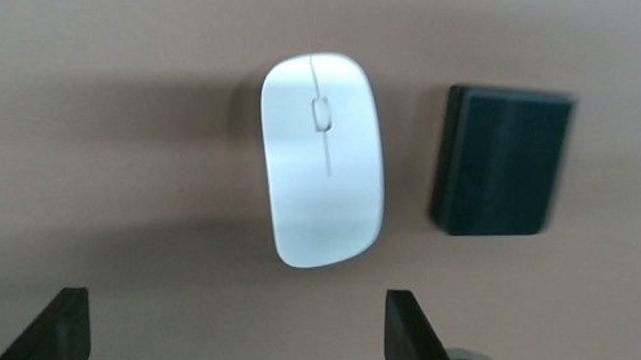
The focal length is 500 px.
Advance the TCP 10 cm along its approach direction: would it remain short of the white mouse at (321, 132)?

No.

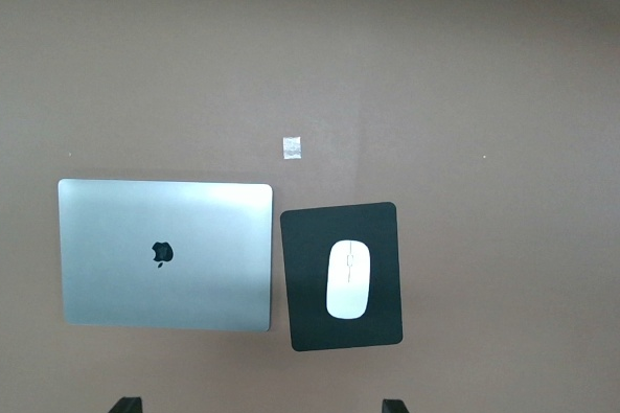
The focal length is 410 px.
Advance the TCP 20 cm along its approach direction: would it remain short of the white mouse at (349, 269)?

Yes.

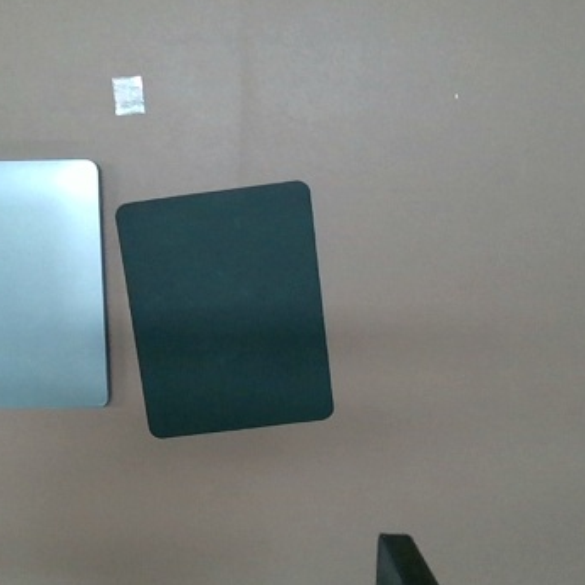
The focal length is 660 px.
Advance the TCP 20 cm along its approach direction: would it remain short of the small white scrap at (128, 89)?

Yes.

